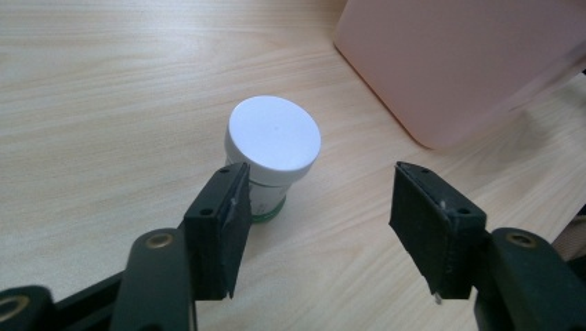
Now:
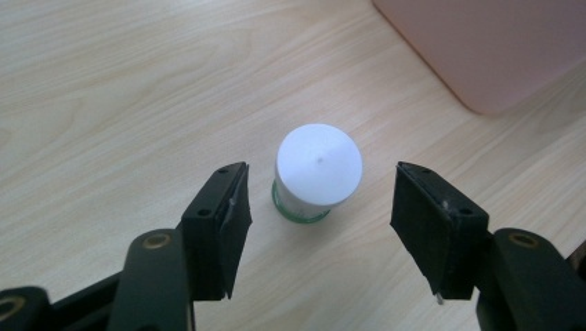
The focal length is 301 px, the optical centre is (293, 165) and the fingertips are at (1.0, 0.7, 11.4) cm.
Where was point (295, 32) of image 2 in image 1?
[261, 51]
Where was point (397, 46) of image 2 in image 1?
[354, 82]
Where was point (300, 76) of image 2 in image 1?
[262, 86]
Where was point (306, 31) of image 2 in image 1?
[271, 52]
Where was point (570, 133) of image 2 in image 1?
[501, 178]
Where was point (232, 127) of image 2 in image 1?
[182, 116]
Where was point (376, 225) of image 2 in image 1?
[328, 234]
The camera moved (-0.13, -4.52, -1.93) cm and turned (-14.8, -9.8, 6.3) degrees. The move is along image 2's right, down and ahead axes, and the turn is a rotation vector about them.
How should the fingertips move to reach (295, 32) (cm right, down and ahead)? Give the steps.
Match in image 1: (261, 51)
Lens distortion: small
Corrected for the turn = (261, 51) rotated by (14.8, 9.8, -6.3) degrees = (293, -46)
Parallax in y = -46 - 32 = -78 px
Pixels from centre = -46 - 165 = -211 px
Depth = (focal length * move down - pixels from centre * move ahead) / parallax = (301 * (-4.52) - (-211) * (-1.93)) / (-78) = (-1360.52 - 407.23) / (-78) = -1767.75 / (-78) = 22.7 cm
Right of the camera = (x - centre x) * depth / focal length = (295 - 293) * 22.7 / 301 = 0.2 cm
Down from the camera = (y - centre y) * depth / focal length = (32 - 165) * 22.7 / 301 = -10.0 cm
Offset = (right, down, depth) - fingertips = (0.2, -10.0, 22.7) - (1.0, 0.7, 11.4) = (-0.8, -10.7, 11.3) cm
Between the fingers? no
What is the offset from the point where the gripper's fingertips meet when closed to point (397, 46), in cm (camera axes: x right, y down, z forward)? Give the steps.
Match in image 1: (354, 82)
Lens distortion: small
Corrected for the turn = (354, 82) rotated by (14.8, 9.8, -6.3) degrees = (405, -29)
Parallax in y = -29 - 46 = -75 px
Pixels from centre = -29 - 165 = -194 px
Depth = (focal length * move down - pixels from centre * move ahead) / parallax = (301 * (-4.52) - (-194) * (-1.93)) / (-75) = (-1360.52 - 374.42) / (-75) = -1734.94 / (-75) = 23.1 cm
Right of the camera ≈ 8.0 cm
Down from the camera ≈ -9.3 cm
Offset = (right, down, depth) - fingertips = (8.0, -9.3, 23.1) - (1.0, 0.7, 11.4) = (7.0, -10.0, 11.7) cm
Between the fingers? no
